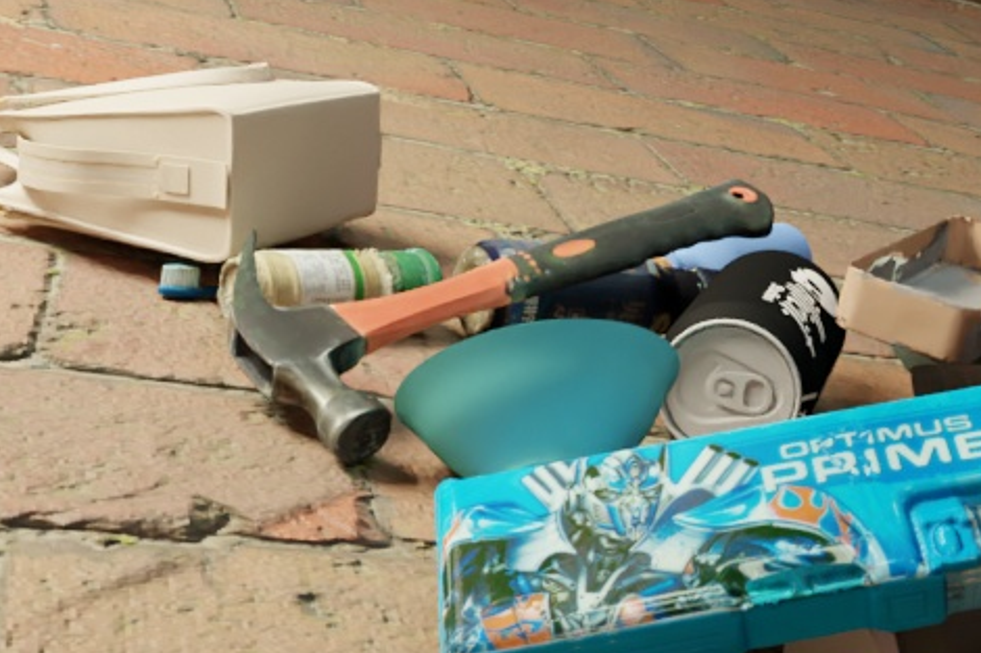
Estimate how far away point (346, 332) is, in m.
0.92
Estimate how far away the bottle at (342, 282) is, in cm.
95.6
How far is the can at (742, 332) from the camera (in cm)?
96.7
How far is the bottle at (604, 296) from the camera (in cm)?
103.2
